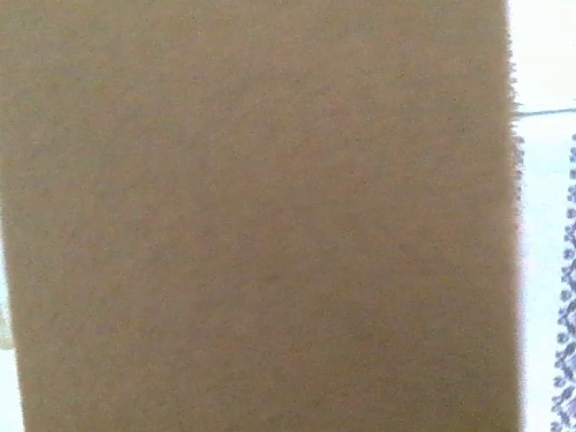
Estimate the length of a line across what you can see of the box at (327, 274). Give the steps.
Real size ≈ 4.6 cm
Edges: (7, 281), (517, 271)
Apparent size = √((517 − 7)² + (281 − 271)²) = 510 px
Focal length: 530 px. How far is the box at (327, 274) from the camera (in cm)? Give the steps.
Depth = focal length × real size ÷ apparent size = 530 × 4.6 ÷ 510 = 4.8 cm
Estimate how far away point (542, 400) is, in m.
0.706
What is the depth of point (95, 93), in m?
0.047
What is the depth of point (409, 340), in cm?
4.5
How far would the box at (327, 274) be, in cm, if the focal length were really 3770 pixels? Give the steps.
Depth = focal length × real size ÷ apparent size = 3770 × 4.6 ÷ 510 = 34.0 cm
